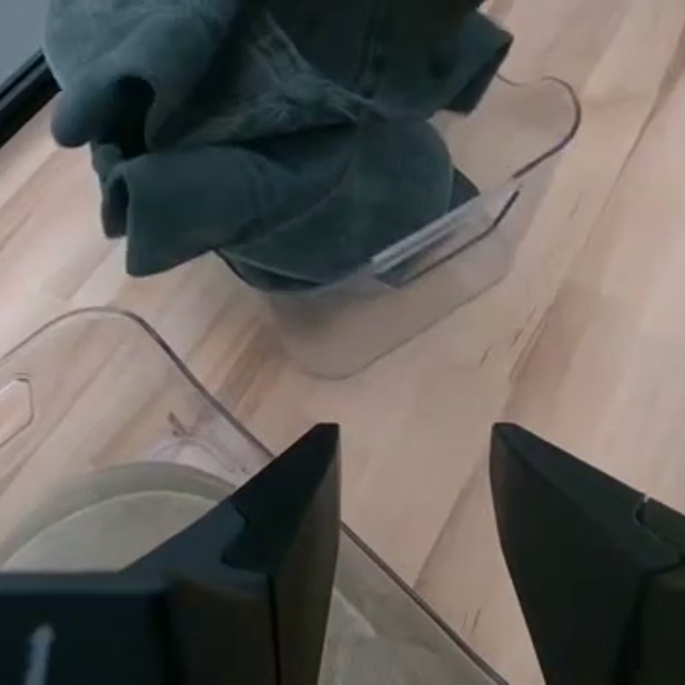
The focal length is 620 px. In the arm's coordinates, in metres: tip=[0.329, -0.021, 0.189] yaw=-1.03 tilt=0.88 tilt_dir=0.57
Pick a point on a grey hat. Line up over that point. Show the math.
Grey hat: at (284, 134)
Where the gripper would land: (401, 611)
Error right in the picture ≈ -0.044 m
Error up in the picture ≈ 0.160 m
Picture right, in the arm's axes = (cos(yaw), sin(yaw)) = (cos(-1.03), sin(-1.03)) = (0.515, -0.857)
Picture up, in the arm's axes = (-sin(yaw), cos(yaw)) = (0.857, 0.515)
Move = error right × picture right + error up × picture up = -0.044 × (0.515, -0.857) + 0.160 × (0.857, 0.515) = (0.114, 0.120) m
New position = tip + move = (0.329, -0.021) + (0.114, 0.120) = (0.443, 0.099) m
Distance to move = √(0.114² + 0.120²) = 0.166 m
Already lined up (within 0.02 m)? 0.166 ≥ 0.02, so no
